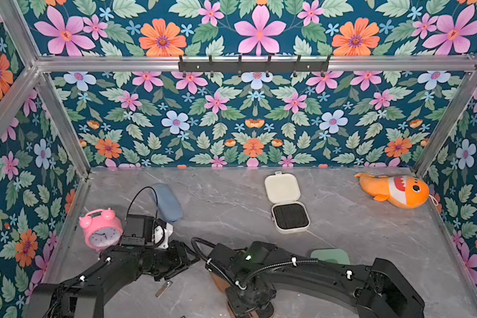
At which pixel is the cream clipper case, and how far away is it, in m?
(290, 215), 1.098 m
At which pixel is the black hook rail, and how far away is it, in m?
(268, 66), 0.936 m
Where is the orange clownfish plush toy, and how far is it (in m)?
(402, 191), 1.060 m
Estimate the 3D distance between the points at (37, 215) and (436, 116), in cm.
124.2
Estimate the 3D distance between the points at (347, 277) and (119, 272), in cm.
38.2
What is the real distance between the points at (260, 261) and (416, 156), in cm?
88.8
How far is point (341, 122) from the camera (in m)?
1.123
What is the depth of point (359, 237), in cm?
105.6
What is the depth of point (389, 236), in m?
1.061
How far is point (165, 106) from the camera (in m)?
1.070
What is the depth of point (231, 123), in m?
1.125
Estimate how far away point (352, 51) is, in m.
0.941
